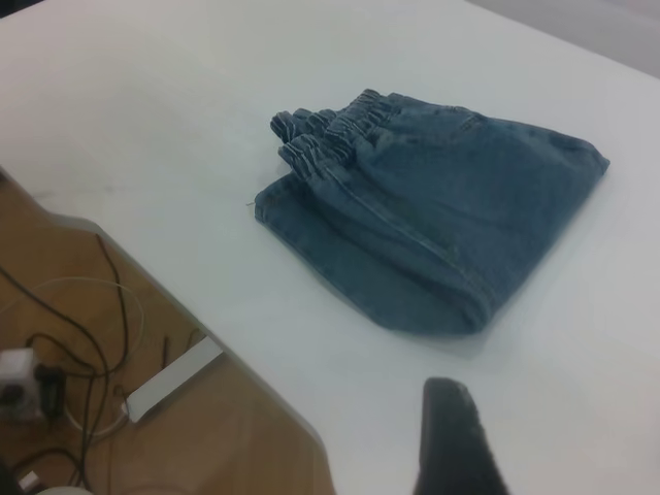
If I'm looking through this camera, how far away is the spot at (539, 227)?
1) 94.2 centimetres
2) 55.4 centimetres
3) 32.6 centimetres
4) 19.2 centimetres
2
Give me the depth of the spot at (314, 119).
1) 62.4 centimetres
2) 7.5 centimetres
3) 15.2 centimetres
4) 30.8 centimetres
1
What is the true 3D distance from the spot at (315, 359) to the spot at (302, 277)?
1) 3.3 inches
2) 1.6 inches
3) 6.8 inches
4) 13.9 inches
1
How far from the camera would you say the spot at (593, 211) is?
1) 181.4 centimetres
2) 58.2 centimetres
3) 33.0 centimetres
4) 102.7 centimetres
2
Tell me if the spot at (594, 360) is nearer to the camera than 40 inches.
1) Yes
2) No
1
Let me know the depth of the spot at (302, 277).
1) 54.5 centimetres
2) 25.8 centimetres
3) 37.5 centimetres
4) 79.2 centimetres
1
